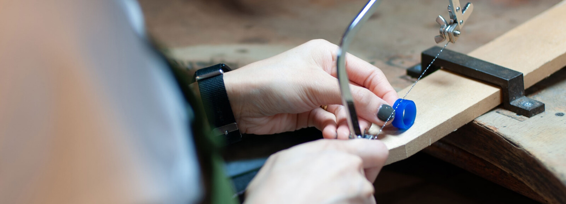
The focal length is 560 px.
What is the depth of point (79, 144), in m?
0.221
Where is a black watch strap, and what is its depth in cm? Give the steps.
Position in the image: (217, 101)
Edges: (206, 67), (231, 143)
Size in pixels = sqrt((231 - 206)^2 + (143 - 67)^2) = 80 px
True size ≈ 6.1 cm
Distance from the camera = focal length * true size / size in pixels = 560 * 6.1 / 80 = 42.7 cm
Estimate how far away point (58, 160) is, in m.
0.219
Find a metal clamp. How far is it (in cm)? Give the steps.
Position in the image: (485, 75)
Edges: (425, 50), (544, 106)
Size in pixels = sqrt((544 - 425)^2 + (106 - 50)^2) = 132 px
True size ≈ 10.0 cm
Distance from the camera = focal length * true size / size in pixels = 560 * 10.0 / 132 = 42.4 cm
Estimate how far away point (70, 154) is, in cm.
22.0
